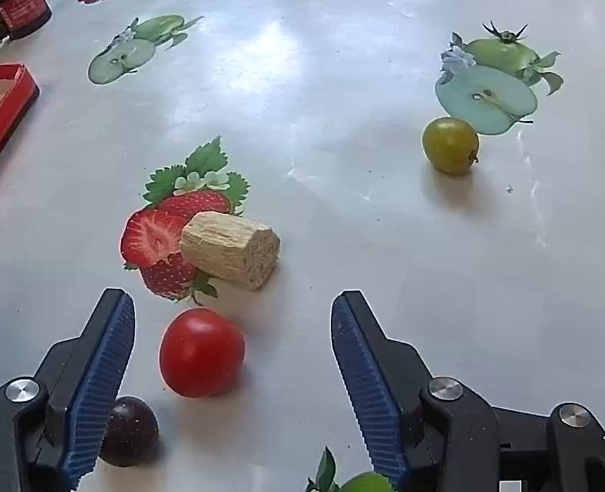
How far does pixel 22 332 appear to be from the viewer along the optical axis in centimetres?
20.2

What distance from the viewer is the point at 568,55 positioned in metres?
0.25

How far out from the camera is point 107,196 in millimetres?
243

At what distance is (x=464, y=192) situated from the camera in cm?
21.0

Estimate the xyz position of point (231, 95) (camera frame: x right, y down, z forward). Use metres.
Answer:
(-0.043, -0.092, 0.273)

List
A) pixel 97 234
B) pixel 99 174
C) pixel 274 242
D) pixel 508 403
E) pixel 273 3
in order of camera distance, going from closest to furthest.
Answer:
pixel 508 403 < pixel 274 242 < pixel 97 234 < pixel 99 174 < pixel 273 3

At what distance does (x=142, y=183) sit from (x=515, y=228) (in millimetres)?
193

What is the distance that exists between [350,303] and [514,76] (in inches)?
8.19

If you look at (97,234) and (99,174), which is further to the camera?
(99,174)

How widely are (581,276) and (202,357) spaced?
16.0cm

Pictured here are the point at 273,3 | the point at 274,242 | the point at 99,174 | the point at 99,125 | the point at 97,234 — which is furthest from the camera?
the point at 273,3

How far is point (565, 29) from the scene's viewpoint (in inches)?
10.36

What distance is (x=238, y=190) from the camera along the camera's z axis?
0.23 m

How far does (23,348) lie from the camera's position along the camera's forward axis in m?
0.20

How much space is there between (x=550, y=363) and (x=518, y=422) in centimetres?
10.2

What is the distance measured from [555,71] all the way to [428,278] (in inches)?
6.49

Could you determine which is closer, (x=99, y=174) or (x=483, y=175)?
(x=483, y=175)

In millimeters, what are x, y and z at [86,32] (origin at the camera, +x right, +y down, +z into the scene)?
(-197, -195, 362)

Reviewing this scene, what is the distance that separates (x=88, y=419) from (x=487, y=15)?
1.078 feet

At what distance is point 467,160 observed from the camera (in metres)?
0.20

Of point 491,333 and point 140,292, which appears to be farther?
point 140,292

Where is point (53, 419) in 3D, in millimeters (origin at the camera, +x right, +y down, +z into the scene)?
(-41, 32, 68)

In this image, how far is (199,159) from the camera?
0.810ft
